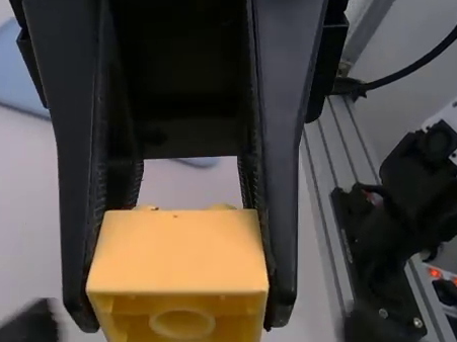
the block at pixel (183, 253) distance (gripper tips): 32 millimeters.
